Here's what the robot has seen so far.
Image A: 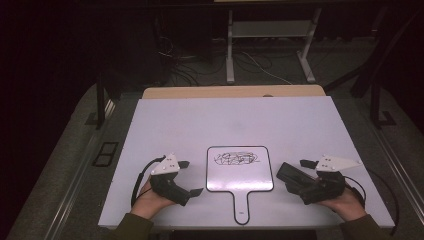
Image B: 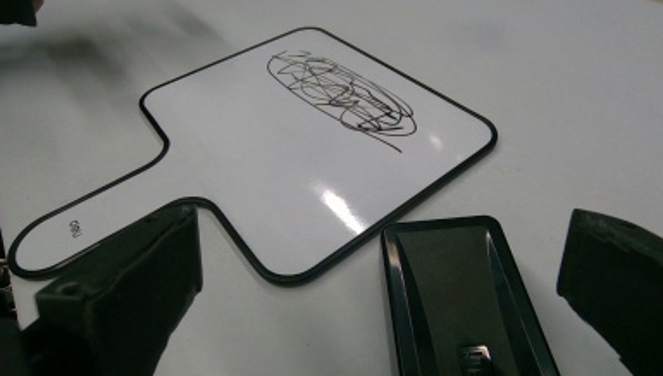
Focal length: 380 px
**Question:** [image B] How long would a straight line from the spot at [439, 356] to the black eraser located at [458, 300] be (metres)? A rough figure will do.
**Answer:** approx. 0.02 metres

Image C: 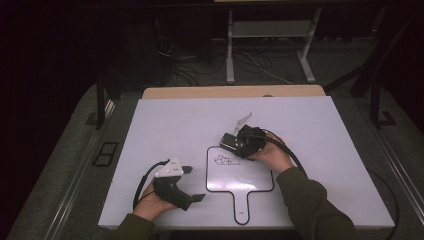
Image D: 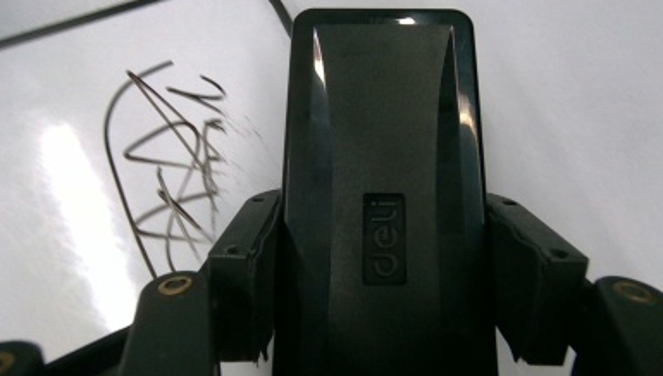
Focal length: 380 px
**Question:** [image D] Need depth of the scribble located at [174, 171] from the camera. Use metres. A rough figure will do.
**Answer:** approx. 0.12 metres

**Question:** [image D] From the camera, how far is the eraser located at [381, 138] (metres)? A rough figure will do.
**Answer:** approx. 0.08 metres

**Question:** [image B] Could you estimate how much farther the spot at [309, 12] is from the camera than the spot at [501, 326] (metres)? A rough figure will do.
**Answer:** approx. 0.24 metres

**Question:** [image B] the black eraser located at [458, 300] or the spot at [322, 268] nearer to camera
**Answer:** the black eraser located at [458, 300]

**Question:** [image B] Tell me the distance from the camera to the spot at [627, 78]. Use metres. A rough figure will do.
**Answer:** approx. 0.25 metres

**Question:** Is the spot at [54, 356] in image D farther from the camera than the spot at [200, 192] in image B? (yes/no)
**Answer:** no

